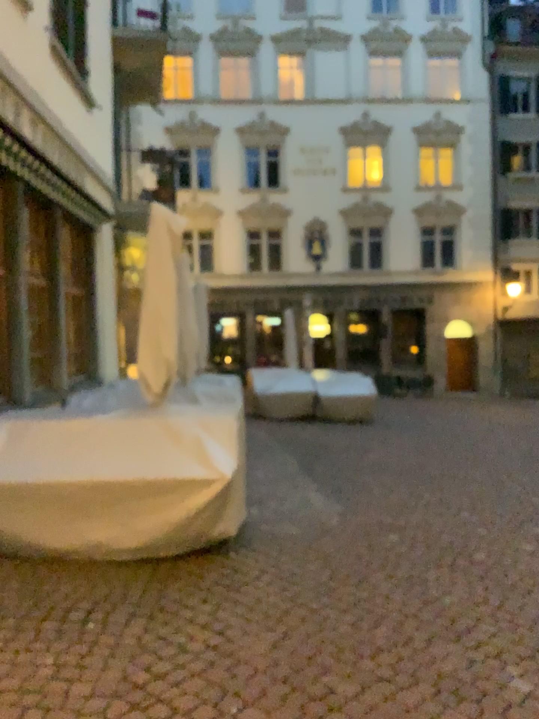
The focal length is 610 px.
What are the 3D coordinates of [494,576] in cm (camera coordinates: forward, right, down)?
(390, 145, 144)

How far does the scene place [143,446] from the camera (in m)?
4.00

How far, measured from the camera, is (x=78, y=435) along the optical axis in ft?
13.3

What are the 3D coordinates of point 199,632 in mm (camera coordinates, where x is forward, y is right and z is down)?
(2969, -337, 1370)

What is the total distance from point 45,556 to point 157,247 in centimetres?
219

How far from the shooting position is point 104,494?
3.83 m

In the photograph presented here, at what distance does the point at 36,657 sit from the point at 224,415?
6.42 feet

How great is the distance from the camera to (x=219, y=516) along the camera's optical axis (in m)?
3.96

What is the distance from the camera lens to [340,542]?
4402 millimetres

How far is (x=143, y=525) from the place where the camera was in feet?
12.5

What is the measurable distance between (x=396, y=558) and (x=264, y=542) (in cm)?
92

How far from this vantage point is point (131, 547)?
382cm

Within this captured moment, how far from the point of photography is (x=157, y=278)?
434cm

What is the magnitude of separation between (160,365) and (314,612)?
2.01 metres

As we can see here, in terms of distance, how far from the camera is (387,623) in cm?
316

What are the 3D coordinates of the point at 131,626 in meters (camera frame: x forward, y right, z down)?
(3.01, -0.68, 1.36)
